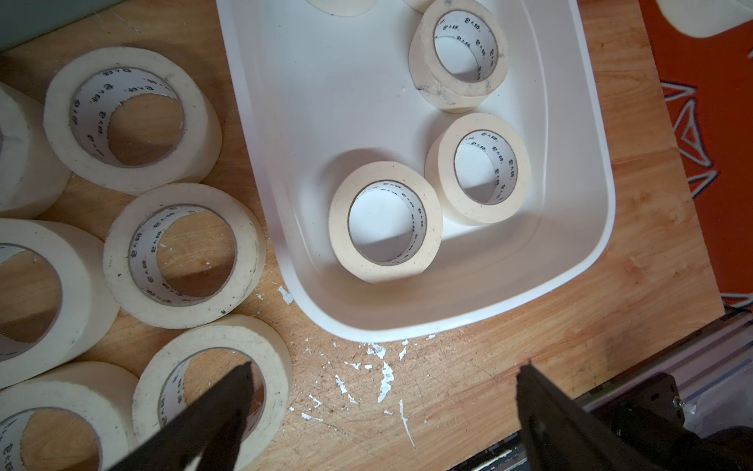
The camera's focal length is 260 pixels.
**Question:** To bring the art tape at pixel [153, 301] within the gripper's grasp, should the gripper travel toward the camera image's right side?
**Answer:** no

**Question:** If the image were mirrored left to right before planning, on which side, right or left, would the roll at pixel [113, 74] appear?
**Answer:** right

